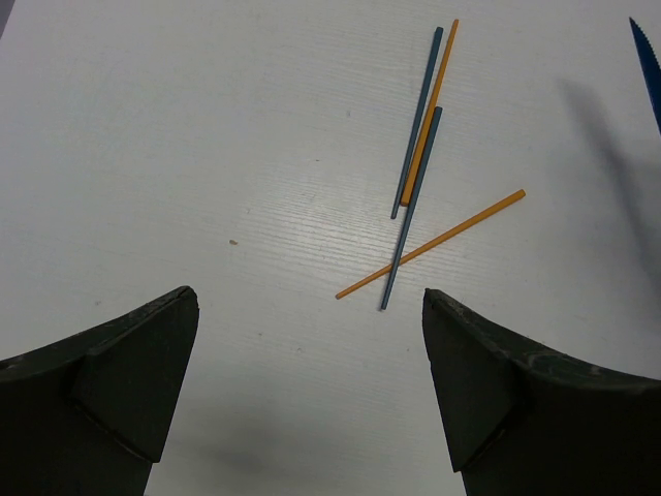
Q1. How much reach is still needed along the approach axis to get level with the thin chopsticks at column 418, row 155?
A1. For the fingertips to be even with the thin chopsticks at column 418, row 155, the arm must advance 0.207 metres.

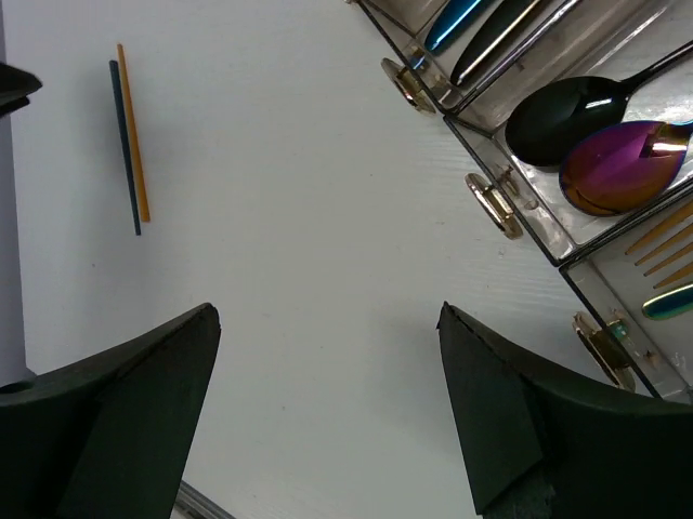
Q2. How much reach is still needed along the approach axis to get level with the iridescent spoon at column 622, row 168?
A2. For the fingertips to be even with the iridescent spoon at column 622, row 168, the arm must advance 0.064 metres.

